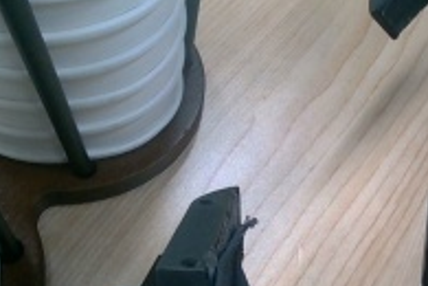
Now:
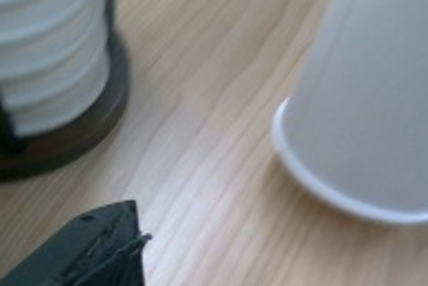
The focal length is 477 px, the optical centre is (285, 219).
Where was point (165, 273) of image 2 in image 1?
out of view
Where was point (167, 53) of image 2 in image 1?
[243, 72]
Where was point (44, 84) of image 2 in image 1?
[120, 111]
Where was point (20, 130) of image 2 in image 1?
[91, 153]
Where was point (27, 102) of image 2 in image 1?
[101, 128]
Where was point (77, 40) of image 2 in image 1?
[157, 66]
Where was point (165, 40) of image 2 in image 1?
[241, 57]
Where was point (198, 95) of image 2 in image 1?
[271, 120]
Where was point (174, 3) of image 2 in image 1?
[253, 17]
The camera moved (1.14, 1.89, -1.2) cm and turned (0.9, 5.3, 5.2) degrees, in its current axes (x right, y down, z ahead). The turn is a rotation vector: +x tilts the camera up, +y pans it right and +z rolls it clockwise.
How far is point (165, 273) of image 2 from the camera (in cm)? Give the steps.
Match in image 1: out of view, so can't triangulate
Depth: about 17.6 cm
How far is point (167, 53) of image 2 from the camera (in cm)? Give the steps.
Match in image 1: (243, 72)
Lens distortion: small
Corrected for the turn = (243, 72) rotated by (-0.9, -5.3, -5.2) degrees = (185, 85)
Disparity in y = 85 - 53 = 32 px
Pixels from centre = 85 - 219 = -134 px
Depth = (focal length * move down - pixels from centre * move ahead) / disparity = (477 * 1.89 - (-134) * (-1.2)) / 32 = (901.53 - 160.8) / 32 = 740.73 / 32 = 23.1 cm
